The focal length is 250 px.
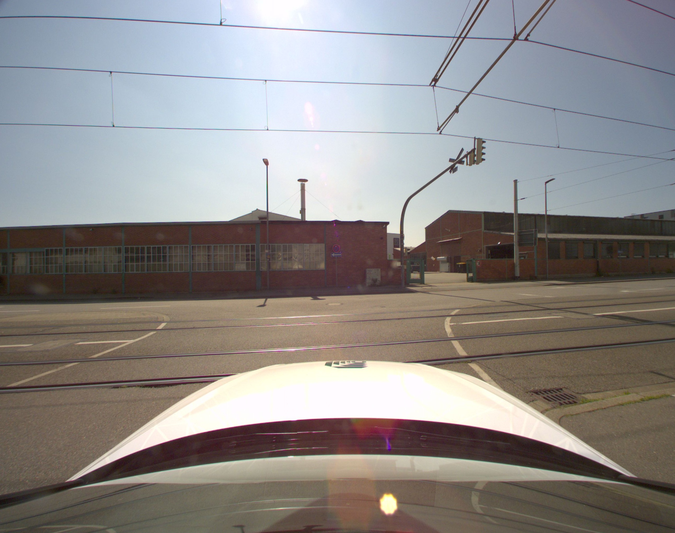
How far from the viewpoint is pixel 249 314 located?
8595 mm

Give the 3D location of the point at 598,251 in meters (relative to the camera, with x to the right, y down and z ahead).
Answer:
(26.32, -1.37, 25.93)

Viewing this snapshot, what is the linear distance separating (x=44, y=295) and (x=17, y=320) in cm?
1537

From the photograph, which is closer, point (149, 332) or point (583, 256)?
point (149, 332)

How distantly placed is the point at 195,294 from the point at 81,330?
12.7 metres

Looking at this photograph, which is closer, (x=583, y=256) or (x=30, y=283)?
(x=30, y=283)

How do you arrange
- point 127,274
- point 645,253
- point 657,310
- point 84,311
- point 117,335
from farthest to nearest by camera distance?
1. point 645,253
2. point 127,274
3. point 84,311
4. point 657,310
5. point 117,335

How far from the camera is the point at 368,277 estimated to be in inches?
778

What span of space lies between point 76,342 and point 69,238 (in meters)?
21.0

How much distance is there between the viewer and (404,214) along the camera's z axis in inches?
735

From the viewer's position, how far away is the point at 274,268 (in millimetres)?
19148

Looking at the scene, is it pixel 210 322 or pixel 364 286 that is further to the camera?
pixel 364 286

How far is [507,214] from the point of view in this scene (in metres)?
30.9

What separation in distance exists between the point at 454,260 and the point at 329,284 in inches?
904

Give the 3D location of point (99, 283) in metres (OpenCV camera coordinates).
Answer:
(-18.37, 1.40, 19.15)

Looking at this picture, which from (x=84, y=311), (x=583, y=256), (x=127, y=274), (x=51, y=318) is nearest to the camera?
(x=51, y=318)

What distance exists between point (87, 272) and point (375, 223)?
74.4 feet

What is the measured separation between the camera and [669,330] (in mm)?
5367

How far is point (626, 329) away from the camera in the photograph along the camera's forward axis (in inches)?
216

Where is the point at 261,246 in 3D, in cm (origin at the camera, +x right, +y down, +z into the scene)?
(-607, -137, 1904)

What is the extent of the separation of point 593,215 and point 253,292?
173 feet

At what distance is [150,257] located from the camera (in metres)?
19.1

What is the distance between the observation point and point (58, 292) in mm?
19587
